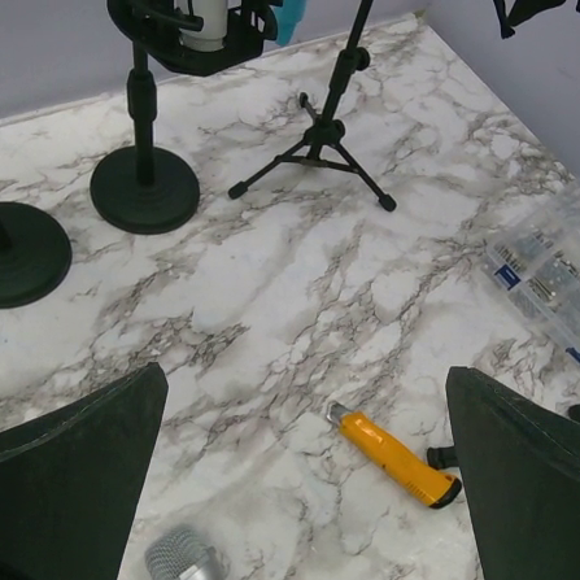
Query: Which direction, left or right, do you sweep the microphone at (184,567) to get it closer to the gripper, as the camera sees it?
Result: right
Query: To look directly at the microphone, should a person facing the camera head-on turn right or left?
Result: right
